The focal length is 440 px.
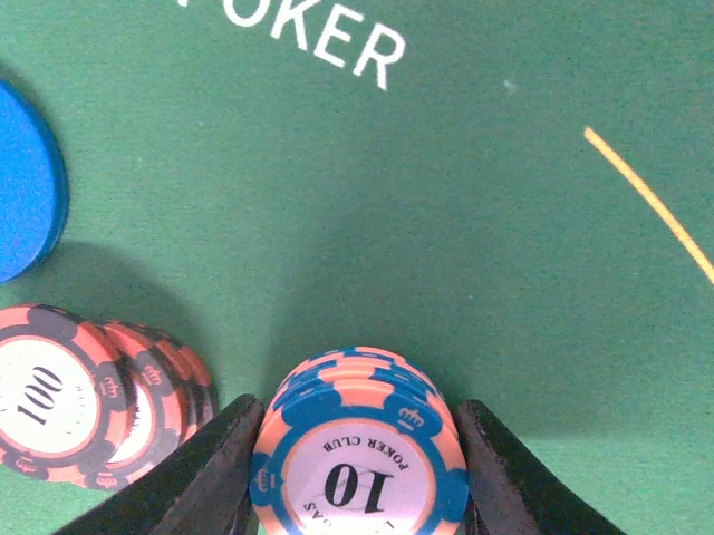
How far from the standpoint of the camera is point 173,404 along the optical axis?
0.299 feet

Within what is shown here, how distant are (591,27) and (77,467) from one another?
0.14 meters

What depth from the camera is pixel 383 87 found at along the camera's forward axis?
8.5 cm

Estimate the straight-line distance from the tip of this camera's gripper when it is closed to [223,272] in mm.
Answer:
45

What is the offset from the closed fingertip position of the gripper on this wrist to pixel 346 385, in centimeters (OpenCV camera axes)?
(-0.3, -1.4, -2.1)

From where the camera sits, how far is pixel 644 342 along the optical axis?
90 mm

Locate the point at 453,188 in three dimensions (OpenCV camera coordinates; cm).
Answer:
(1.9, -1.6, 8.7)

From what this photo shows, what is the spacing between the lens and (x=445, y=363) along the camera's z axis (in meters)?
0.09

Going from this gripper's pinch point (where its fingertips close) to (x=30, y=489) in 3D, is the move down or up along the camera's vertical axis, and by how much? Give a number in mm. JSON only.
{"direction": "down", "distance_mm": 24}

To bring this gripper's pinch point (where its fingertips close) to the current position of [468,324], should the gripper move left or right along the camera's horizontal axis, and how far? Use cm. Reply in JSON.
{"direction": "right", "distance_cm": 2.2}

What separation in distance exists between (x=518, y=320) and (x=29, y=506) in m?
0.13

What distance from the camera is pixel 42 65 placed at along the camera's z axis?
0.09 metres

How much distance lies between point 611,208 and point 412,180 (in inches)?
1.56

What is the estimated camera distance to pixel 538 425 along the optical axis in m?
0.10

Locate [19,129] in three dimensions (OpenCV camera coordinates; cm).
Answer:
(-7.1, -2.9, 9.0)

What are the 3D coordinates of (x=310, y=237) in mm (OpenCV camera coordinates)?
(-10, -6, 92)

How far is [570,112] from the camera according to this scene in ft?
0.27

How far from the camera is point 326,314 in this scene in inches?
3.75

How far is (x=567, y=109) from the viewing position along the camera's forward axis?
8.3cm

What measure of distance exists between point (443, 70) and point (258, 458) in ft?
0.25

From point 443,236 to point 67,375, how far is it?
0.271 ft
